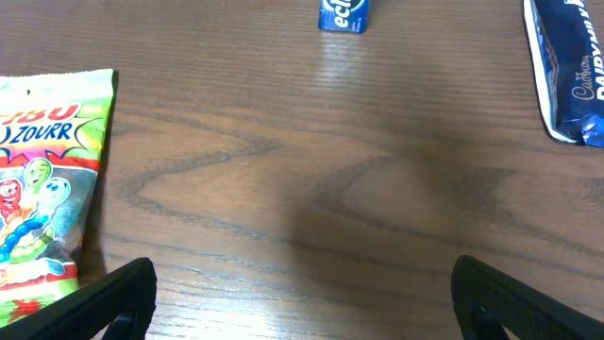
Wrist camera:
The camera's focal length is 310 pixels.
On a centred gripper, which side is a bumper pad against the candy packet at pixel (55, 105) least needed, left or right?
Right

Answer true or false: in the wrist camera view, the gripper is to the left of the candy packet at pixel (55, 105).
False

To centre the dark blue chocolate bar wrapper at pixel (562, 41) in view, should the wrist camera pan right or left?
Right

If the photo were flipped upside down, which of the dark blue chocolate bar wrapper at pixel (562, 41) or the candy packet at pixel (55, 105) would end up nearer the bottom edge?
The dark blue chocolate bar wrapper

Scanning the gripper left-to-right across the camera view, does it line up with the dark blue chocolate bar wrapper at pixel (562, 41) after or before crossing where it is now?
After

